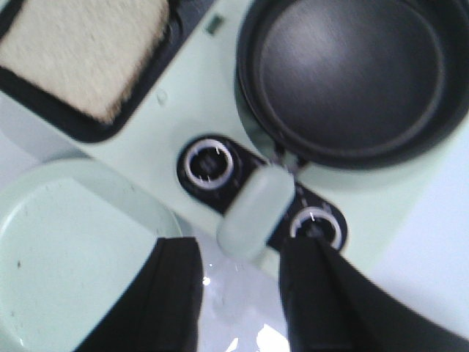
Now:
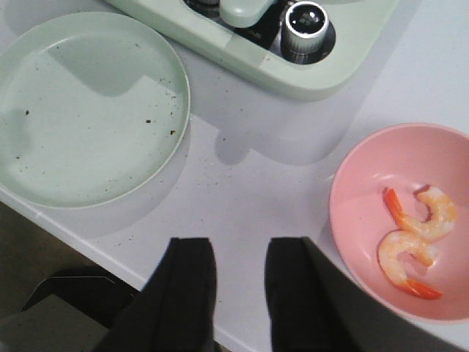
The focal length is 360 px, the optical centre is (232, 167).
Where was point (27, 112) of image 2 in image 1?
[19, 263]
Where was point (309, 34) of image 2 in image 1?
hidden
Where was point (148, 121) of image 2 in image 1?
hidden
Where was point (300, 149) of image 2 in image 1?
hidden
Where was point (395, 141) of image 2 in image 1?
out of view
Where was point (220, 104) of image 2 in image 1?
[220, 260]
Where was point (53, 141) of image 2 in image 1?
[47, 298]
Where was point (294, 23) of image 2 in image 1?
hidden
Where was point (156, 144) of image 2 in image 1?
hidden
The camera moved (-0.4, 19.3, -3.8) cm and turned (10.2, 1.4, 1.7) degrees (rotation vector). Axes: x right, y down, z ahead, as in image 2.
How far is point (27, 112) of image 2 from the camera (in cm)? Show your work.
Same point in image 1: (19, 263)
Lens distortion: small
With the camera's turn undone = (19, 263) rotated by (-10.2, -1.4, -1.7) degrees = (-4, 345)
Shift in y = 345 − 112 = 233 px
Pixels from centre = 345 − 167 = 178 px
Depth = (focal length × move down − pixels from centre × move ahead) ÷ shift = (360 × 19.3 − 178 × (-3.8)) ÷ 233 = (6948 − (-676.4)) ÷ 233 = 7624.4 ÷ 233 = 32.7 cm
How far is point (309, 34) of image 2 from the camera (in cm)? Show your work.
Same point in image 1: hidden, so can't triangulate
Estimated depth ≈ 26.2 cm
